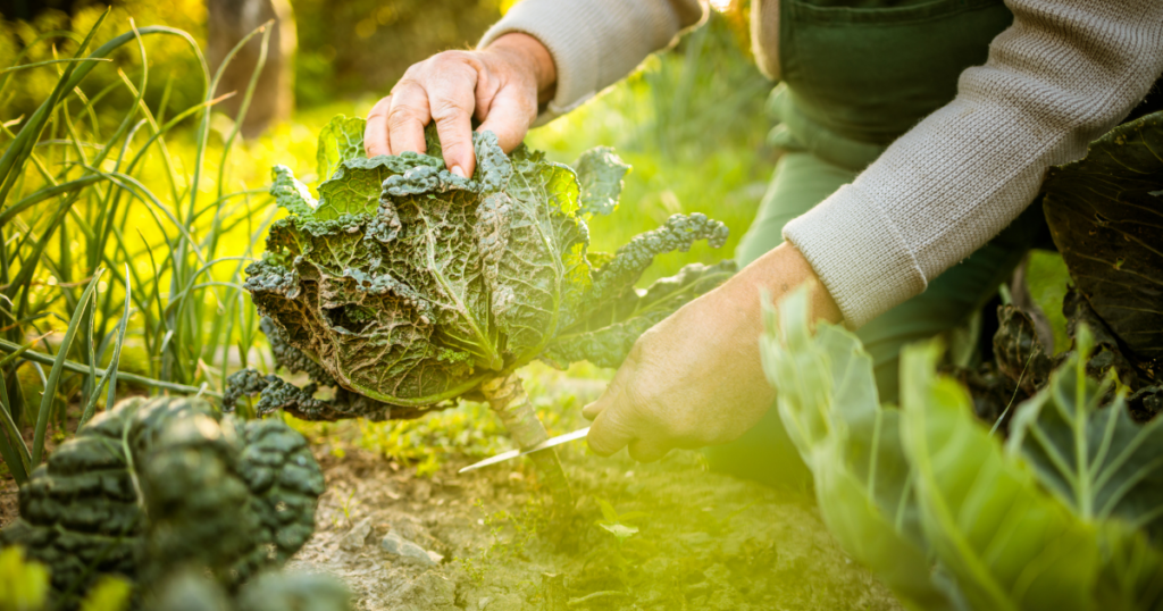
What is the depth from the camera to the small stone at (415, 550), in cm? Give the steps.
Edges: (384, 535), (438, 564)
Actual size parallel to the image plane ≈ 3.8 cm
Apparent size = √((438 - 384)² + (564 - 535)²) = 61 px
Focal length ≈ 1630 px
Distance = focal length · actual size / apparent size = 1630 · 3.8 / 61 = 101.5 cm
